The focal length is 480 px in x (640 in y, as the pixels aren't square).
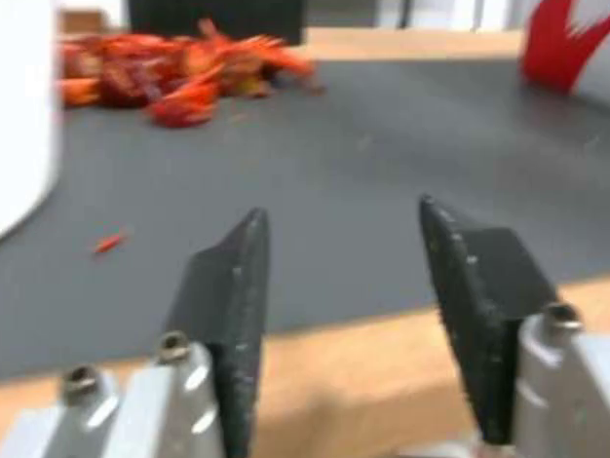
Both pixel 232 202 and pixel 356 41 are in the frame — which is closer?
pixel 232 202

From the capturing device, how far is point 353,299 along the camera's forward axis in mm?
190

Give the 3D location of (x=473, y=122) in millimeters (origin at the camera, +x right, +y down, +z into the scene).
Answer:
(138, -66, 386)

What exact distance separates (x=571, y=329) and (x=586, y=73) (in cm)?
46.9

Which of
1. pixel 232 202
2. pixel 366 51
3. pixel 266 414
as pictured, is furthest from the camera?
pixel 366 51

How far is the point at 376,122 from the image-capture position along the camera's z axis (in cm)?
37.2

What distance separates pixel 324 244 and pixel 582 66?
38.3 cm

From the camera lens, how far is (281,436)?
0.477ft

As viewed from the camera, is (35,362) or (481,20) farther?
(481,20)

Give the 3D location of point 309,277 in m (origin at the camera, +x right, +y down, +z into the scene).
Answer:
(0.002, 0.015, 0.200)

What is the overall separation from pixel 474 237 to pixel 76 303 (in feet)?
0.472

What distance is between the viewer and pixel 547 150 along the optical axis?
1.127ft

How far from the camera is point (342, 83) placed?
0.472m

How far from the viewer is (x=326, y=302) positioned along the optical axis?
0.612ft

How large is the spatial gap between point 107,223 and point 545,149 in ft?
0.975

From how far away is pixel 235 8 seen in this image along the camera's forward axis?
0.588 metres

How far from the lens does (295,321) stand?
17.7 centimetres

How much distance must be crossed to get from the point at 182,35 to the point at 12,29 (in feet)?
1.371

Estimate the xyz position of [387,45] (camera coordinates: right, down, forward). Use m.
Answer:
(0.121, -0.202, 0.684)

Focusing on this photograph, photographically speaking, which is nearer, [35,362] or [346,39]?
[35,362]

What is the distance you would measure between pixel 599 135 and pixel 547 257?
0.700ft

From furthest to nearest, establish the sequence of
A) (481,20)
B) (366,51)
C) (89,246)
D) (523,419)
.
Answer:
(481,20) → (366,51) → (89,246) → (523,419)

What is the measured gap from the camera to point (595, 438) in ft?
0.217
